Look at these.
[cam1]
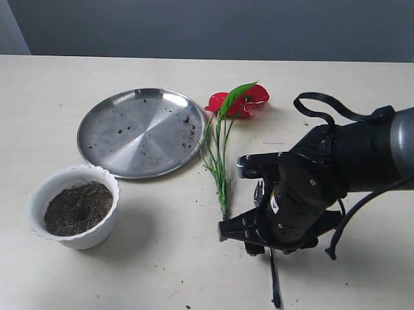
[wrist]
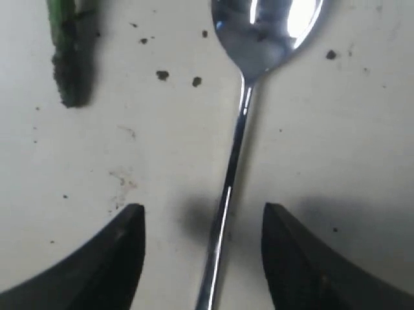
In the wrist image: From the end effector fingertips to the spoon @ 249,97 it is 5.3 centimetres.
